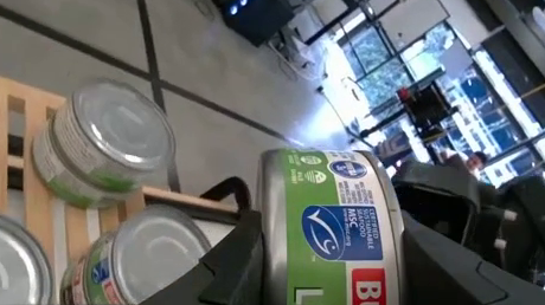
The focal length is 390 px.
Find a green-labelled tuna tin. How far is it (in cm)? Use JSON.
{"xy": [111, 128], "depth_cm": 28.0}
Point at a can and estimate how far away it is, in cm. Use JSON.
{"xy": [332, 220], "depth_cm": 9.1}
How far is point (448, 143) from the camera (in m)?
4.228
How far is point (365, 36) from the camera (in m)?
4.611
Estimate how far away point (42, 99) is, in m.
0.324
